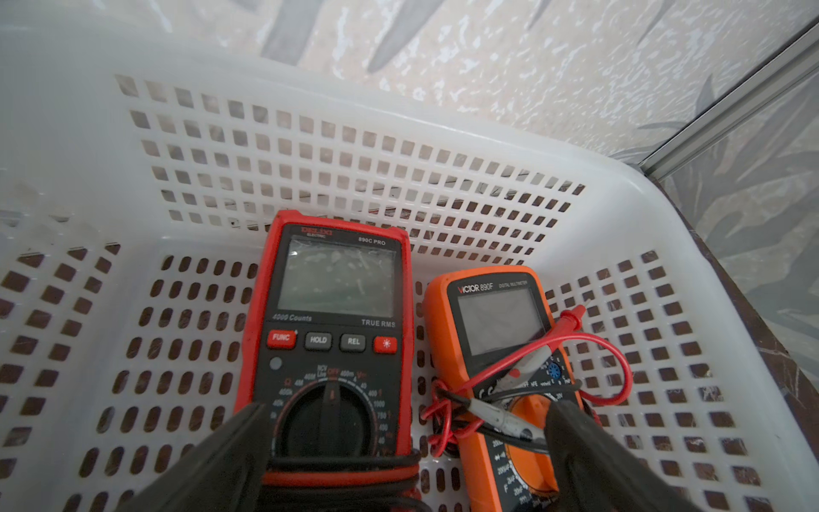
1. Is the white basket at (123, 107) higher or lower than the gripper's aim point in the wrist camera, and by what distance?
Just 3.3 inches up.
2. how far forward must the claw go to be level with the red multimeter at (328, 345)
1.4 inches ahead.
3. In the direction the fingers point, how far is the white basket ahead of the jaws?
Still 3.2 inches.
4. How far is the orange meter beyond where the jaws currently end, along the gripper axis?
3.0 inches along the approach axis.
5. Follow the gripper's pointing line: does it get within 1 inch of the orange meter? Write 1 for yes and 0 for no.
0
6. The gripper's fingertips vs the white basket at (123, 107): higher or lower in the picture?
In the picture, the gripper's fingertips appear lower than the white basket at (123, 107).
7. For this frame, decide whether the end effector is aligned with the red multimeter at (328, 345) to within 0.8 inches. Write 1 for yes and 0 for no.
0
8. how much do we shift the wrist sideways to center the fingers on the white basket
Around 5.0 inches left.
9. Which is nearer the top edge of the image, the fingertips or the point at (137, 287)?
The point at (137, 287) is nearer the top of the image than the fingertips.
